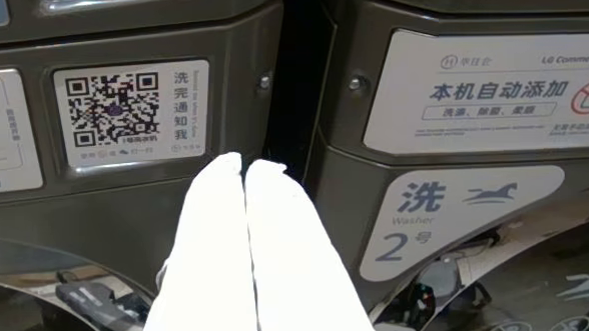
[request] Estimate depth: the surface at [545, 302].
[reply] around 78.2 cm
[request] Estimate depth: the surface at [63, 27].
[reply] around 37.5 cm
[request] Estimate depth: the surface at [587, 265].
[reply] around 74.9 cm
